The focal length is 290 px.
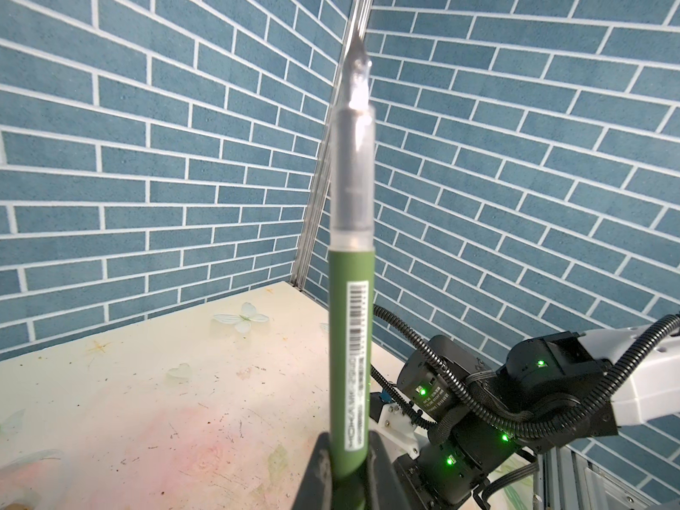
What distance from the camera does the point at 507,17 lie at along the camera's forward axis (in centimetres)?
54.5

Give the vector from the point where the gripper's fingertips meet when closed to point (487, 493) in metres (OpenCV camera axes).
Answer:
(0.135, 0.146, 0.154)

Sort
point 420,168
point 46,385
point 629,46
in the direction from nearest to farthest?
point 46,385 → point 629,46 → point 420,168

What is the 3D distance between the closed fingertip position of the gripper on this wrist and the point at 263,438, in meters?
0.39

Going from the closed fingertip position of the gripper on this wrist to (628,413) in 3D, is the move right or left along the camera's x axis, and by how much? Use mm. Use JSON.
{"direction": "right", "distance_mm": 205}

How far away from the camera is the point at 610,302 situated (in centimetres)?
49.8

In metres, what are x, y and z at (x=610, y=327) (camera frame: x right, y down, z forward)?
(0.496, 0.125, 0.501)

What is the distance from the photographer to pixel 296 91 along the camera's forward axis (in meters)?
0.65

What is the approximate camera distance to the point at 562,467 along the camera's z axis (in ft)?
1.68

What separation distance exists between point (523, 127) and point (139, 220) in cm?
70.3

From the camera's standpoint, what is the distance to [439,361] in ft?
0.78

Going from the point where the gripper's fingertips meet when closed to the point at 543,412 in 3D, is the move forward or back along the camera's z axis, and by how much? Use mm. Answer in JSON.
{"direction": "forward", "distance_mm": 119}

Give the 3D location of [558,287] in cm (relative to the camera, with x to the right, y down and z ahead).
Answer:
(42.4, 6.2, 54.0)

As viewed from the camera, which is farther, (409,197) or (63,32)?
(409,197)

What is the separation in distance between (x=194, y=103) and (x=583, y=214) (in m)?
0.70

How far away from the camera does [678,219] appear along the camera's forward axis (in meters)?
0.45

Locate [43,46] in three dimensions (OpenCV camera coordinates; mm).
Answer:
(-333, -219, 351)

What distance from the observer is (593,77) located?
48.8 cm

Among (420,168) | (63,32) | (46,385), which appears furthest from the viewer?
(420,168)

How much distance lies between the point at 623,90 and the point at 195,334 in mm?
837

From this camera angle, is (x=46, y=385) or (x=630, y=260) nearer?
(x=46, y=385)

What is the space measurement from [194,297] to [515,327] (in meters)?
0.70

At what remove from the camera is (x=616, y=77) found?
1.548 feet

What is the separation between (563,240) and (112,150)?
29.96 inches

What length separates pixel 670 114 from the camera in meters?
0.44

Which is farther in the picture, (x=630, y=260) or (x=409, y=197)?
(x=409, y=197)

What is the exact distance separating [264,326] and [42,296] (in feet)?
1.16
